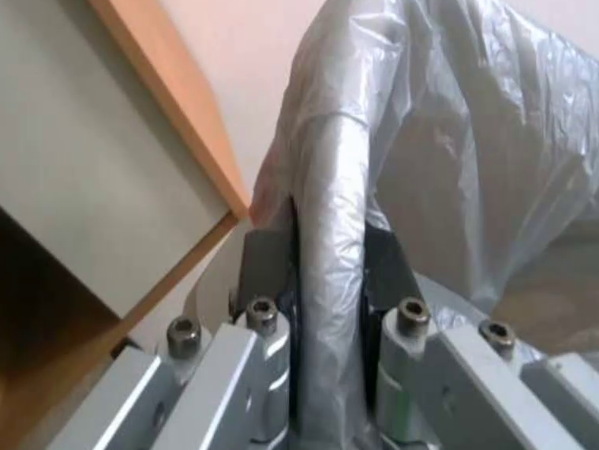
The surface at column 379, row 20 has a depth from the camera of 12.3 centimetres.
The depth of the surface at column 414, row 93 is 15.4 centimetres.
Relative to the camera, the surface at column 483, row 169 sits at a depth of 17.8 centimetres.
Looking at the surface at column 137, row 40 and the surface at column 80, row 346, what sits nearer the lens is the surface at column 137, row 40.
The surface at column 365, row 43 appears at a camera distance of 12.0 centimetres.
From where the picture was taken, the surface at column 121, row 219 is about 32.3 centimetres away.
